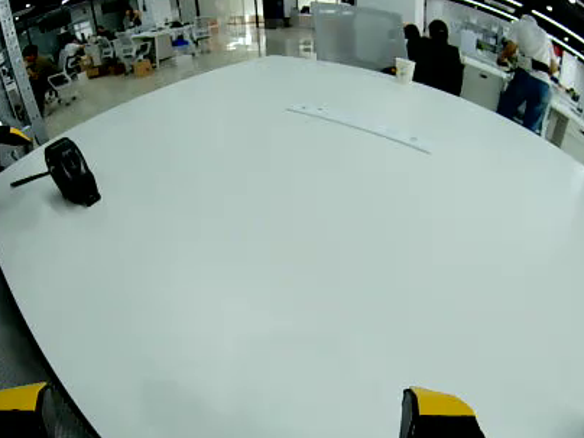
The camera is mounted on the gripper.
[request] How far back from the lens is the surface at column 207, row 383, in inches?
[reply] approximately 7.3 in
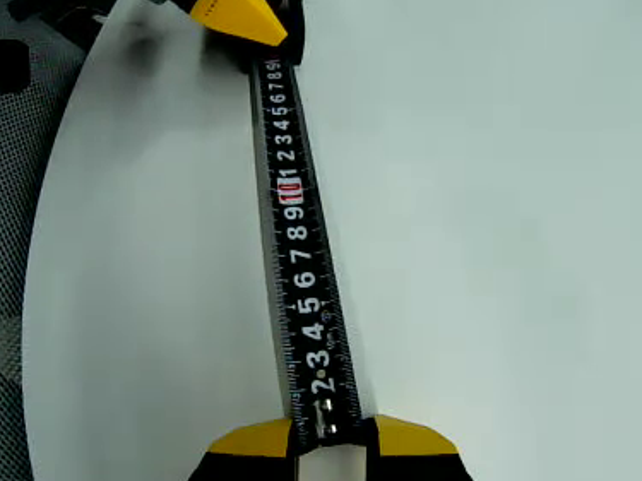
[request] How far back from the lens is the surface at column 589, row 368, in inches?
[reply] approximately 5.0 in
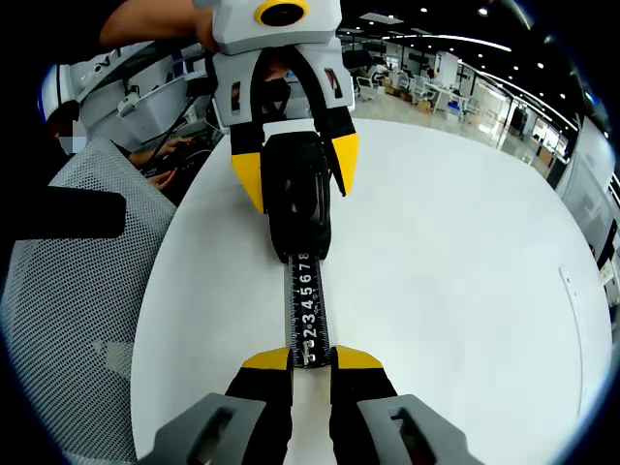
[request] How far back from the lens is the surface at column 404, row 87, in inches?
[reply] approximately 111.5 in
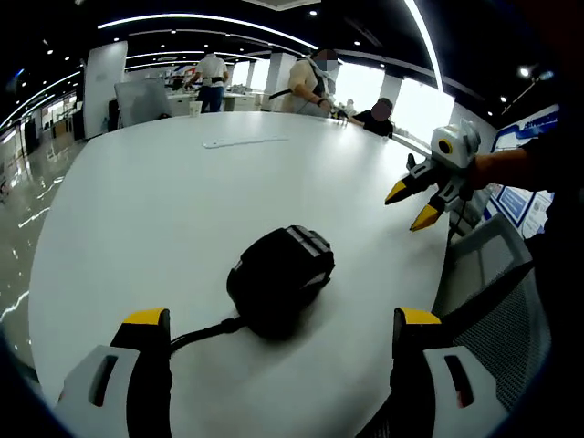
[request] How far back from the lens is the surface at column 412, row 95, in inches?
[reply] approximately 125.9 in
